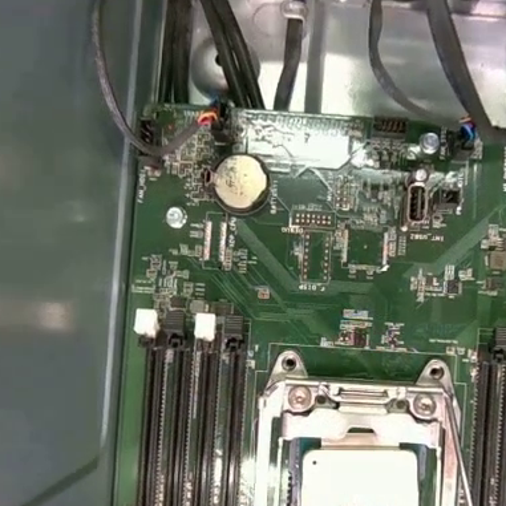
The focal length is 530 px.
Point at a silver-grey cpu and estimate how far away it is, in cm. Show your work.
Position in the image: (351, 485)
Edge pixels: (300, 502), (419, 502)
Span in the image = 419 − 300 = 119 px
Physical span ≈ 4.3 cm
Depth = focal length × physical span ÷ span in the image = 530 × 4.3 ÷ 119 = 19.2 cm
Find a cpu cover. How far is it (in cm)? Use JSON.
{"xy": [356, 407], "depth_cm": 19.4}
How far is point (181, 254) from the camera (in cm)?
19.9
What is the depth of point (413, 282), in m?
0.201
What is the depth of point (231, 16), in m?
0.207
